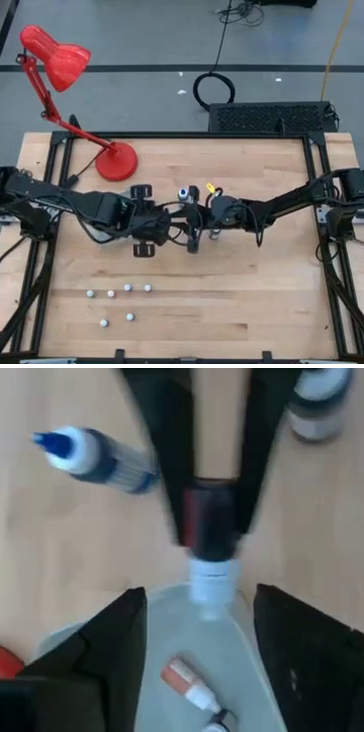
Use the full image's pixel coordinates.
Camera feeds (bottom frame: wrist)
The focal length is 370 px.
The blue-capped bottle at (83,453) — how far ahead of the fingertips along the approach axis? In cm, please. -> approx. 12.3 cm
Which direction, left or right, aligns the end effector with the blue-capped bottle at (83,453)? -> left
